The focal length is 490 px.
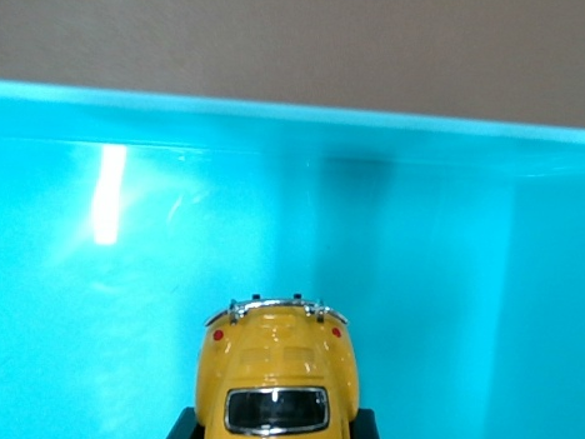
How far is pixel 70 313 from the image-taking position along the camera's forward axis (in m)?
0.23

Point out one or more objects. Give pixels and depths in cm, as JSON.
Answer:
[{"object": "yellow beetle car", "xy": [275, 408], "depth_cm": 11.9}, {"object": "teal bin", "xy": [28, 320], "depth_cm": 22.6}]

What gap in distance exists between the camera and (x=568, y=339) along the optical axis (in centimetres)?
20.9

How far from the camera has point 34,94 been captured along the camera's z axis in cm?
12.6

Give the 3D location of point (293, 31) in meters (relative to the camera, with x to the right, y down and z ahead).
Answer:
(0.000, -0.087, 0.230)

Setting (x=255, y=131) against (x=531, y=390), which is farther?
(x=531, y=390)

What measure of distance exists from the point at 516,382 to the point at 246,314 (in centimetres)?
17.6

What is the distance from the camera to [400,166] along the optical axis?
23.9 centimetres

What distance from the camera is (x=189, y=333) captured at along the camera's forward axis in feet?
0.77

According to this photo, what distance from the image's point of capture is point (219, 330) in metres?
0.14

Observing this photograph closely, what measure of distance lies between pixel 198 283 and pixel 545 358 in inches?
6.71

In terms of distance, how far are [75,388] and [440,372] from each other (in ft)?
0.62

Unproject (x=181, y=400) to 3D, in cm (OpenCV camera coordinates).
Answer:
(-5.6, 9.1, 23.9)

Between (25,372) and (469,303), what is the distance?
225 millimetres

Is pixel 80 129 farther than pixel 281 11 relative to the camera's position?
No

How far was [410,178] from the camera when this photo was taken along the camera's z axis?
0.787ft

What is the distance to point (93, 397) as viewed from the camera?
0.23m

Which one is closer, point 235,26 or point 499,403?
point 235,26
